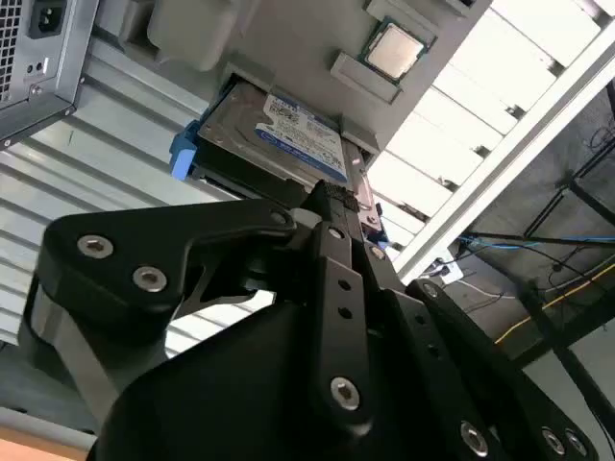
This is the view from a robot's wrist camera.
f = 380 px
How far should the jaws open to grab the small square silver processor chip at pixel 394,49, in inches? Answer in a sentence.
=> The true width of the small square silver processor chip at pixel 394,49 is 1.4 in.
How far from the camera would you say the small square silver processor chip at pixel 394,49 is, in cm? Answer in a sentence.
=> From the lens, the small square silver processor chip at pixel 394,49 is about 27.3 cm away.
